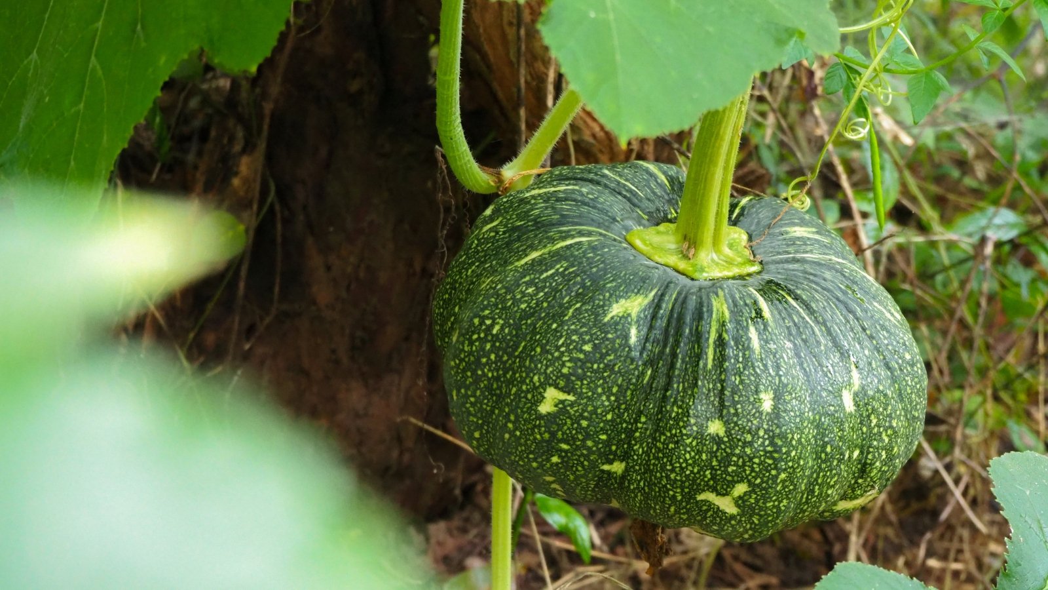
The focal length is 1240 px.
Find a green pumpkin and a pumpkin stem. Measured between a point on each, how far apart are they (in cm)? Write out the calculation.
Green pumpkin: pixel (677, 359), depth: about 49.2 cm
Pumpkin stem: pixel (705, 206), depth: about 52.2 cm
Gap across the image: about 6.5 cm
Depth gap = 52.2 - 49.2 = 3.0 cm
Straight-line distance = sqrt(gap across the image^2 + depth gap^2) = sqrt(6.5^2 + 3.0^2) = 7.2 cm
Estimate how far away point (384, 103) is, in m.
0.672
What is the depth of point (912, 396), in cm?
51.9
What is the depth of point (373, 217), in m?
0.684
